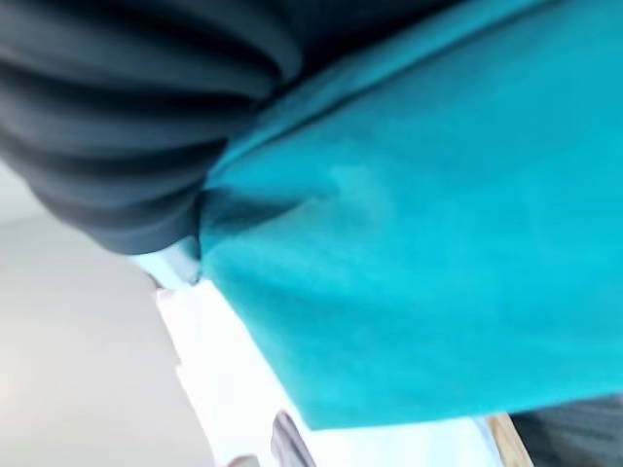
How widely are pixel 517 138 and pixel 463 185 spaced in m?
0.015

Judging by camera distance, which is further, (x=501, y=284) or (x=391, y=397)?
(x=391, y=397)

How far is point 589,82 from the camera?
6.5cm

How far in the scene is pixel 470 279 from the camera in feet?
0.333

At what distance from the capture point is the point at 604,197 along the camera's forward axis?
72 mm

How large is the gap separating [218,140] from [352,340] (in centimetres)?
8.2

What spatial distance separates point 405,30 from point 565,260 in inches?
2.77

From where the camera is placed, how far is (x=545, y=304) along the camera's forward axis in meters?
0.087

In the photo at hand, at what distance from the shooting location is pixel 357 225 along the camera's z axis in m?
0.090

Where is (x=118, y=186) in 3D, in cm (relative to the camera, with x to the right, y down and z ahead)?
(-4.1, -1.4, 7.1)

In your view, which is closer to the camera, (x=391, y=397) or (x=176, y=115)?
(x=176, y=115)

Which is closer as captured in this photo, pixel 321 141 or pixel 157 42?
pixel 157 42

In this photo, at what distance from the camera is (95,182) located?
0.070 meters

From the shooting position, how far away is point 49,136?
61 mm

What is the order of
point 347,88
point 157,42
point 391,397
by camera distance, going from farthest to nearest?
1. point 391,397
2. point 347,88
3. point 157,42

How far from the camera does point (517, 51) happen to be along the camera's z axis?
0.066 meters

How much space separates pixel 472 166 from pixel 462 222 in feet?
0.074

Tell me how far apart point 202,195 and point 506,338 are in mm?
105

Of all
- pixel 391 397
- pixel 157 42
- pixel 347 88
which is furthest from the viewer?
pixel 391 397

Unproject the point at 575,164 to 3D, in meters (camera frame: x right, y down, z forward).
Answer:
(0.066, -0.020, 0.072)

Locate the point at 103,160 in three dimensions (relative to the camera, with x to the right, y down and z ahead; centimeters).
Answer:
(-4.2, -1.9, 6.7)

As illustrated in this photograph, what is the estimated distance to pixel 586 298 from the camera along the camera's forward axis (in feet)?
0.268
